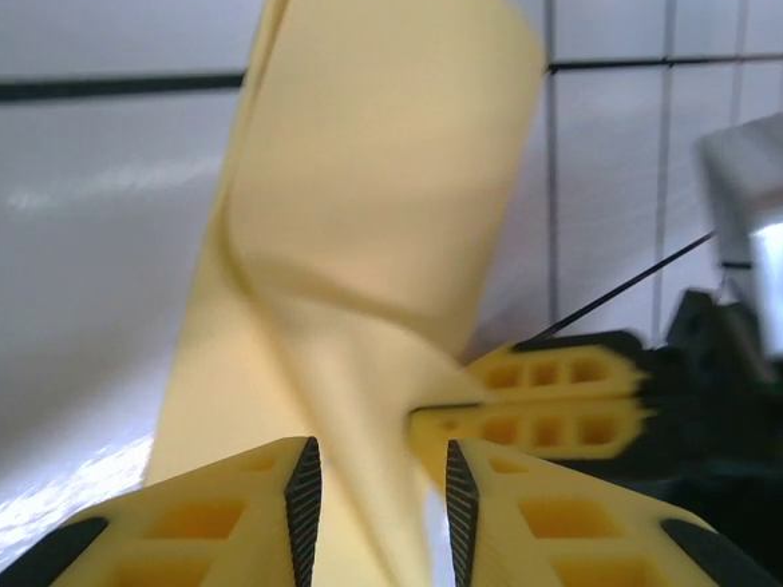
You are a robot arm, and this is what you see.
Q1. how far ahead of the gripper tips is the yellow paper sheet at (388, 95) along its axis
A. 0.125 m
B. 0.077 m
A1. B

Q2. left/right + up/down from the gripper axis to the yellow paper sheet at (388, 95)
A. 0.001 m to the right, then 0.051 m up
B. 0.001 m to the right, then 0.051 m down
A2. A

